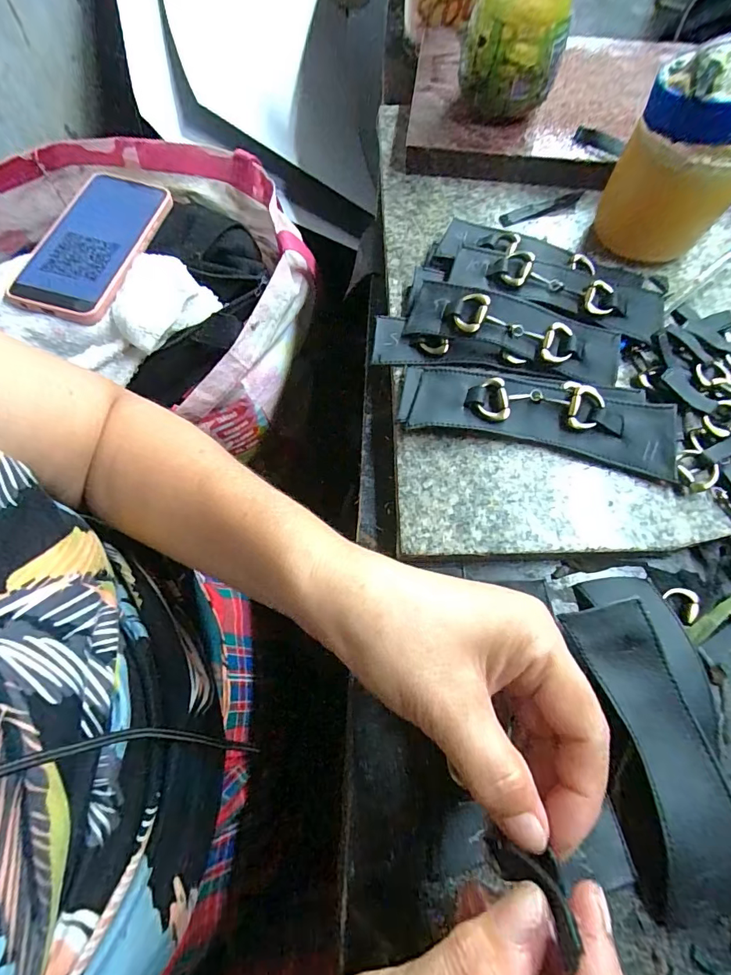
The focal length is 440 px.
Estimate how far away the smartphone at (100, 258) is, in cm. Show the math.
Edge pixels: (134, 180), (48, 313)
Physical size across the view ≈ 14.3 cm
Apparent size = sqrt((134 - 48)^2 + (313 - 180)^2) = 158 px
Depth = focal length * physical size / apparent size = 440 * 14.3 / 158 = 39.8 cm
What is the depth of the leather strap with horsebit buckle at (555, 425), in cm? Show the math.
Edge pixels: (403, 386), (678, 444)
Physical size across the view ≈ 16.5 cm
Apparent size = sqrt((678 - 403)^2 + (444 - 386)^2) = 281 px
Depth = focal length * physical size / apparent size = 440 * 16.5 / 281 = 25.8 cm
